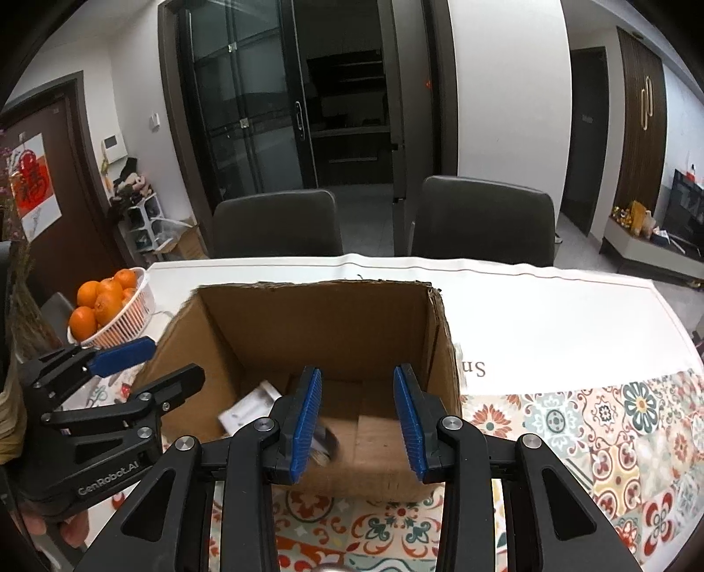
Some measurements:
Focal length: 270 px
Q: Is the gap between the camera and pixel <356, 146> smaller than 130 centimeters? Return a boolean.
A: false
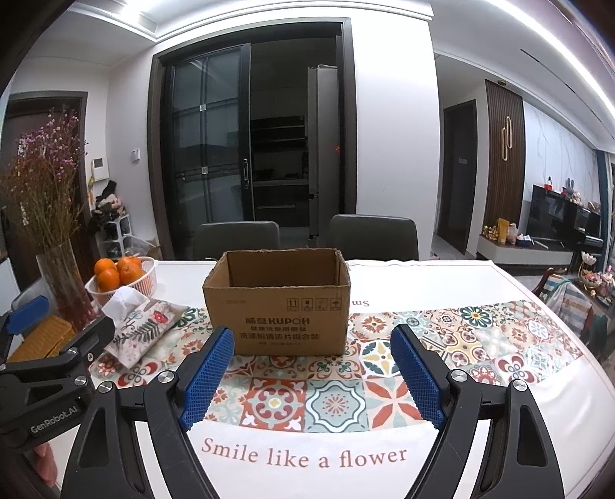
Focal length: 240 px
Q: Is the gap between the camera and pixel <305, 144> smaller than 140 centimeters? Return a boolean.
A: false
